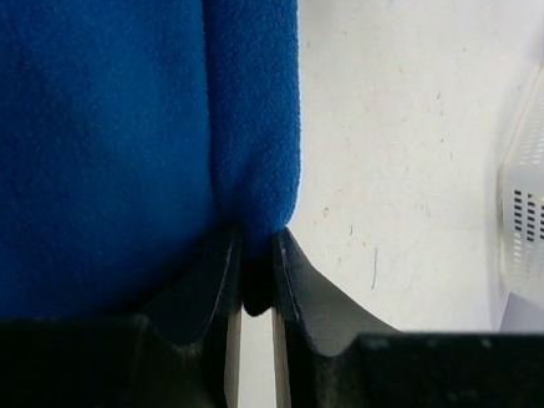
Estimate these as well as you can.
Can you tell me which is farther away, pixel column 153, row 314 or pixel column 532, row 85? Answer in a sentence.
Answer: Pixel column 532, row 85 is the farther one.
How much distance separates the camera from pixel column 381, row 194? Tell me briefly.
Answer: Close to 0.280 m.
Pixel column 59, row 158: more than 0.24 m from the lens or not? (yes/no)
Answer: no
